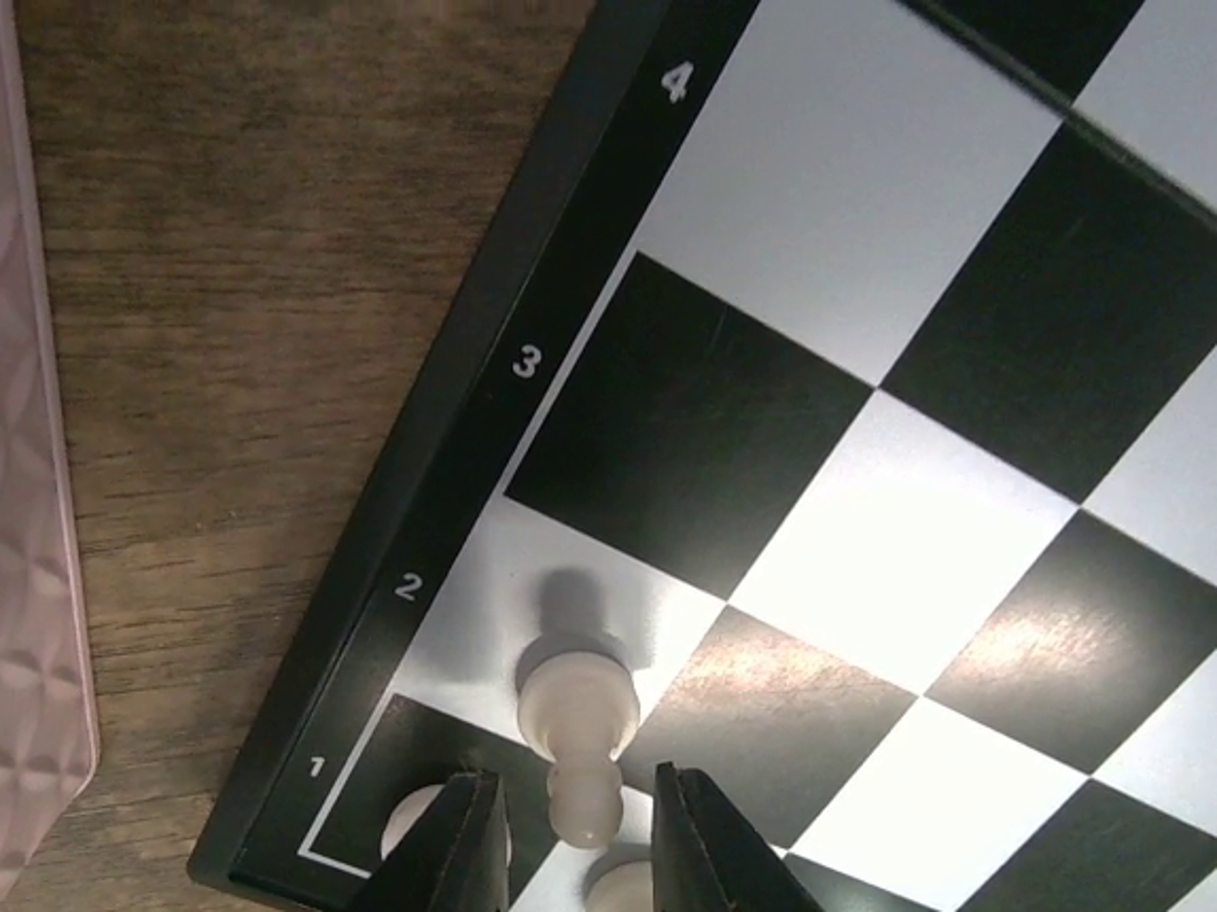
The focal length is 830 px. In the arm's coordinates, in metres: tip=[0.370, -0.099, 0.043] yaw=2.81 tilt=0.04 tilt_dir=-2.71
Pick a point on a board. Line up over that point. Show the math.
Board: at (825, 408)
Going straight down, the gripper lands at: (581, 818)
Offset right in the image ~ 0.030 m
Offset up in the image ~ 0.043 m
Image right, in the arm's axes = (cos(yaw), sin(yaw)) = (cos(2.81), sin(2.81)) = (-0.946, 0.326)
Image up, in the arm's axes = (-sin(yaw), cos(yaw)) = (-0.326, -0.946)
Move = offset right * image right + offset up * image up = 0.030 * (-0.946, 0.326) + 0.043 * (-0.326, -0.946) = (-0.042, -0.031) m
Goal = tip + move = (0.370, -0.099) + (-0.042, -0.031) = (0.328, -0.130) m
Length of the move = sqrt((-0.042)**2 + (-0.031)**2) = 0.052 m
Already lined up (within 0.02 m)? 0.052 >= 0.02, so no
